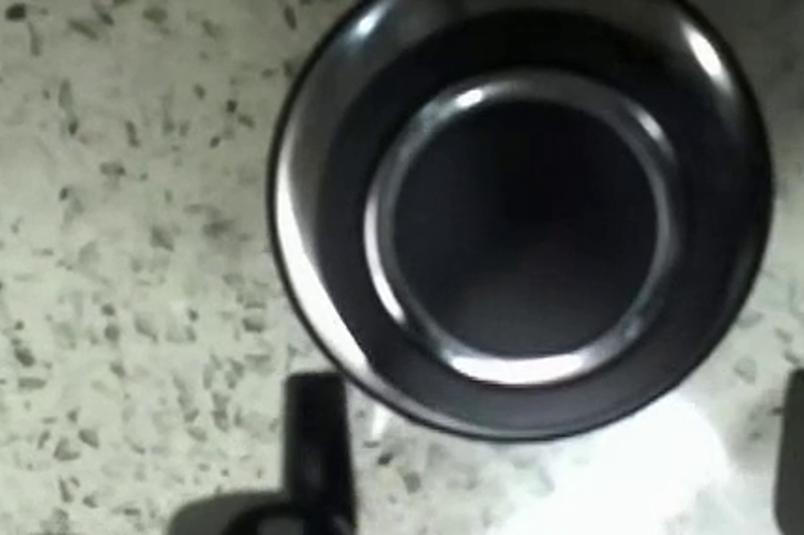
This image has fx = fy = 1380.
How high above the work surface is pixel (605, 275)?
about 54 millimetres

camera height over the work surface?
about 204 millimetres

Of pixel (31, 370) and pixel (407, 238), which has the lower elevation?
pixel (31, 370)

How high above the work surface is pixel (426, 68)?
about 54 millimetres

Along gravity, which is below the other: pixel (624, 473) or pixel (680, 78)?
pixel (624, 473)

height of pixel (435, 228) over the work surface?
about 54 millimetres

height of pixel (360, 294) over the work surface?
about 51 millimetres

